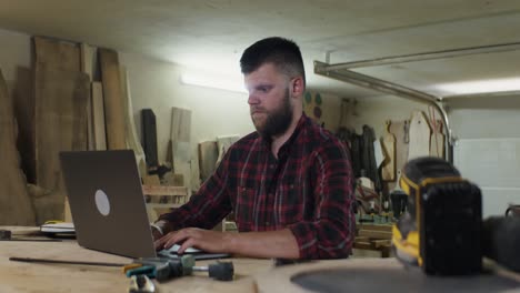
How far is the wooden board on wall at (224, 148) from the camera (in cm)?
599.6
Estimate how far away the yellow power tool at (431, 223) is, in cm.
80.9
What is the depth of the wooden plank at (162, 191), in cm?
392.0
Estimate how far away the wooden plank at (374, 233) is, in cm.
453.1
